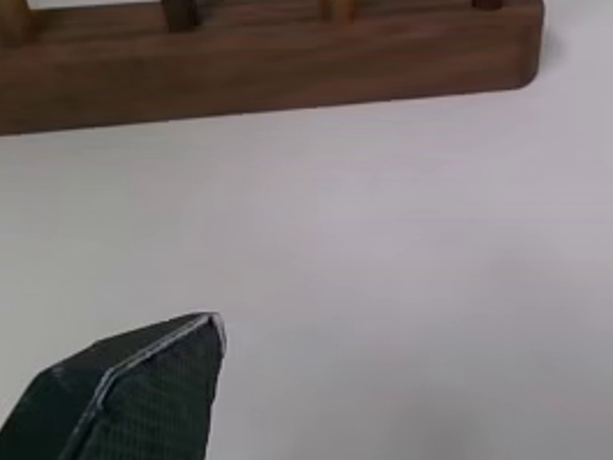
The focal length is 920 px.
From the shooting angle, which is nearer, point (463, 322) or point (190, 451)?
point (190, 451)

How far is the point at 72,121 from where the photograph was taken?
229mm

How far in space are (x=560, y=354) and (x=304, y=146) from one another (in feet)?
0.280

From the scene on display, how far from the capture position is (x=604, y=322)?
0.528 ft

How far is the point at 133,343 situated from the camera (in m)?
0.088

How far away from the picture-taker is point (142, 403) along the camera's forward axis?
0.081 metres

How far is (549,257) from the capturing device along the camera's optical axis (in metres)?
0.178

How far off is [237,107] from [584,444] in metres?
0.121

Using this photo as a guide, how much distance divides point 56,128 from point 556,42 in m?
0.127

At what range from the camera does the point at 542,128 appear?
214 mm

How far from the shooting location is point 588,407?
0.149 meters

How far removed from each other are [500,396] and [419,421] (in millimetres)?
15

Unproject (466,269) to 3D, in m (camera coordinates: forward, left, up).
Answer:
(0.179, -0.032, -0.008)

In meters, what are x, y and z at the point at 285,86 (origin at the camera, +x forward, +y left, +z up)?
(0.224, 0.004, 0.034)

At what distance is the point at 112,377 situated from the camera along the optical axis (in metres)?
0.078

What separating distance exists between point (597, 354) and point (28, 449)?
4.41 inches

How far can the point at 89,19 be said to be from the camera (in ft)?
0.752

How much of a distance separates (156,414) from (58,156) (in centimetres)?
15.1

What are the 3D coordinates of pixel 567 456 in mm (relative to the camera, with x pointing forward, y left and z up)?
(144, -43, -37)
